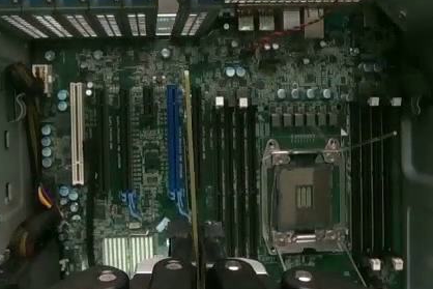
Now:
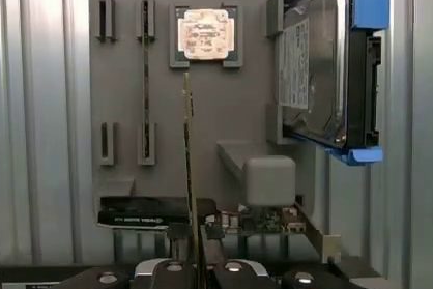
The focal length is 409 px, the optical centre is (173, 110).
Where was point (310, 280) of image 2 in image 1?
on the gripper
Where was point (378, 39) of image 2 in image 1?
out of view
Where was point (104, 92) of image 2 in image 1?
out of view
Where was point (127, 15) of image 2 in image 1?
out of view
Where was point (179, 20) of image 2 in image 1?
out of view
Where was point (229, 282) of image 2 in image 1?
on the gripper
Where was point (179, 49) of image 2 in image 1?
out of view
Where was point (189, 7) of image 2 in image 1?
out of view
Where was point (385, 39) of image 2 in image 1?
out of view
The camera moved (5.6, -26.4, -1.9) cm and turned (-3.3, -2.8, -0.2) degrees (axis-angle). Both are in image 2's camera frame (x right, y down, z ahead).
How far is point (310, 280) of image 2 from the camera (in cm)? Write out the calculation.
In image 1: it moves with the camera, so can't triangulate
Depth by eye ≈ 10.0 cm
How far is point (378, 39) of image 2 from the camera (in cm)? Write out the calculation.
In image 1: out of view, so can't triangulate
Depth by eye ≈ 22.4 cm
